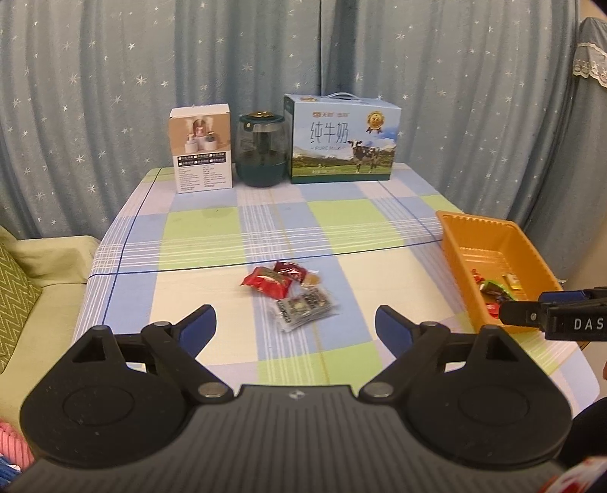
When a scanner sweeps this picture from top to bottom, does it reach the dark green jar earlier than the red snack packet @ (264, 280)?

Yes

Which would take more wrapping paper to cover completely, the dark green jar or the red snack packet @ (264, 280)?

The dark green jar

If the picture loses rows of pixels from its bottom, does the red snack packet @ (264, 280) outlast the dark green jar?

No

